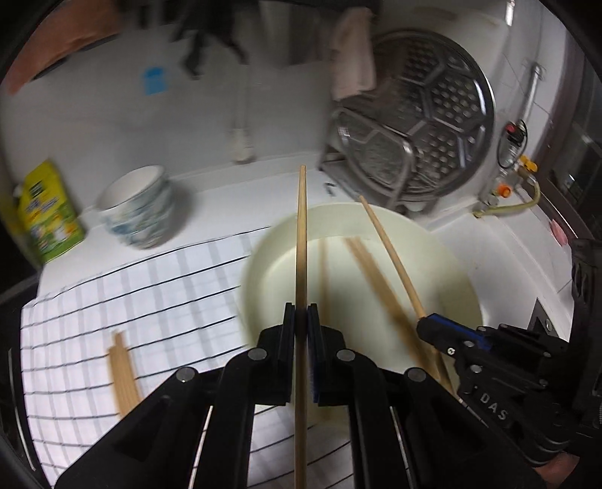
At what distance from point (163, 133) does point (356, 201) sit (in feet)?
1.26

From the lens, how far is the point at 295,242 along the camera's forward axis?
12.07 inches

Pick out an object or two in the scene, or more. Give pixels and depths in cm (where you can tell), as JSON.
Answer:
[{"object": "cream bowl", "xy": [457, 271], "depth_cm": 26.4}, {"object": "rack", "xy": [414, 128], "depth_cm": 29.2}, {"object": "wooden chopstick", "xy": [302, 241], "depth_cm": 15.5}, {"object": "green-yellow packet", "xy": [49, 214]}, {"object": "checked cloth", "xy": [151, 301], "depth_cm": 25.2}]

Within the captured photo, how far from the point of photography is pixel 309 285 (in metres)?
0.28

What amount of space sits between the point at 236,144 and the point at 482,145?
398 mm

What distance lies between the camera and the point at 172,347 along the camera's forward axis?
0.22m

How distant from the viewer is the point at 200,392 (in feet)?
0.20

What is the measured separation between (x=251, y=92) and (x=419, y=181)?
318 millimetres

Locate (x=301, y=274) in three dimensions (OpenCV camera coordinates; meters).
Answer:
(0.000, 0.013, 0.141)

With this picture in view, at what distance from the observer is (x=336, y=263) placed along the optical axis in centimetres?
30.7

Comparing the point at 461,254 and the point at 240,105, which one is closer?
the point at 240,105

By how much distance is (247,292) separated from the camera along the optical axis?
0.727ft

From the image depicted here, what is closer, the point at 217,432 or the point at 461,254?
the point at 217,432

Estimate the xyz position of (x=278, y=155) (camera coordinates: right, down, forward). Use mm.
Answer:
(-45, -203, 453)

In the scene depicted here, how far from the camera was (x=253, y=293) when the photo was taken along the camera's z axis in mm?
245

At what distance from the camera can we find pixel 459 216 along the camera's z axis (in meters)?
0.49

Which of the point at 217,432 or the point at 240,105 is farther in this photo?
the point at 240,105

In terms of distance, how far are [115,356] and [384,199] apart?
481 millimetres
